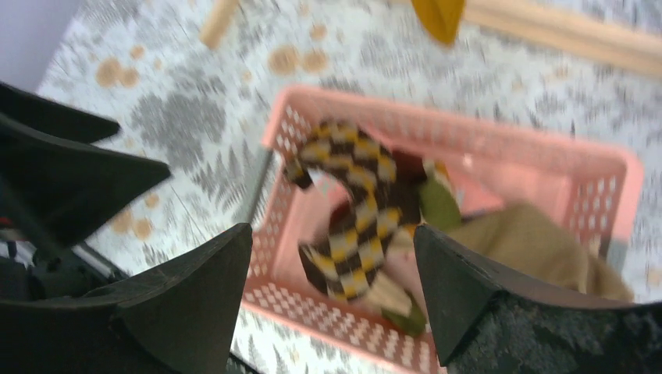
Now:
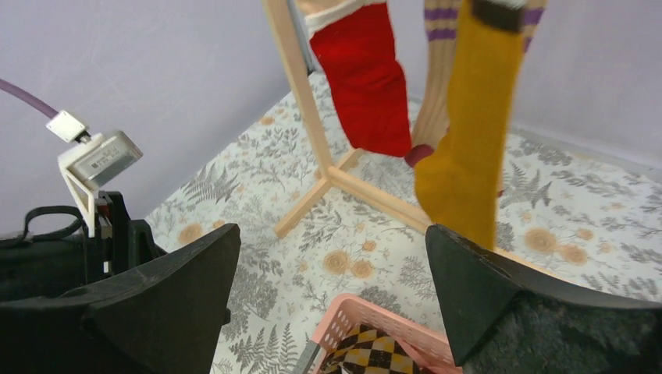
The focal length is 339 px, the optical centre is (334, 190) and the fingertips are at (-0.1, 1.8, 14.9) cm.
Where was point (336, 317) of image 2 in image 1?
[284, 115]
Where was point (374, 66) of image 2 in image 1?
out of view
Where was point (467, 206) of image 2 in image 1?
out of view
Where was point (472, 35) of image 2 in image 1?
out of view
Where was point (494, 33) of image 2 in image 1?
out of view
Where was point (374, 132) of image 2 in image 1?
out of view
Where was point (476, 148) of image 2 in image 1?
out of view
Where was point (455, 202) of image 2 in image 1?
out of view
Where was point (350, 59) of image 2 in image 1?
out of view
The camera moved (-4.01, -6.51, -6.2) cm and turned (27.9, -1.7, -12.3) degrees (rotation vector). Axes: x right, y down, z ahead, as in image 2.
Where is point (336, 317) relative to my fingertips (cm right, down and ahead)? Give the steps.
In image 1: (284, 115)
Lens distortion: small
Corrected for the turn = (284, 115) rotated by (-27.9, 1.7, 12.3) degrees = (293, 274)
Shift in x = 293 - 336 = -43 px
Pixels from centre = 293 - 334 = -41 px
Depth = (focal length · move right - pixels from centre · move ahead) / shift = (339 · (-4.01) - (-41) · (-6.2)) / (-43) = (-1359.39 - 254.2) / (-43) = -1613.59 / (-43) = 37.5 cm
Right of the camera = (x - centre x) · depth / focal length = (336 - 334) · 37.5 / 339 = 0.2 cm
Down from the camera = (y - centre y) · depth / focal length = (317 - 190) · 37.5 / 339 = 14.0 cm
From the fingertips = (right, down, depth) - fingertips = (0.2, 14.0, 37.5) - (-0.1, 1.8, 14.9) = (0.3, 12.2, 22.6) cm
If I closed now, would that point be between the fingertips? no
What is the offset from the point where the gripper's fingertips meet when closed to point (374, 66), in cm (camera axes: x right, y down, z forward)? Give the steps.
In image 1: out of view, so can't triangulate
Depth by eye ≈ 33.3 cm
Right of the camera = (x - centre x) · depth / focal length = (374 - 334) · 33.3 / 339 = 3.9 cm
Down from the camera = (y - centre y) · depth / focal length = (66 - 190) · 33.3 / 339 = -12.2 cm
From the fingertips = (right, down, depth) - fingertips = (3.9, -12.2, 33.3) - (-0.1, 1.8, 14.9) = (4.0, -14.0, 18.4) cm
If I closed now, would that point be between the fingertips? no
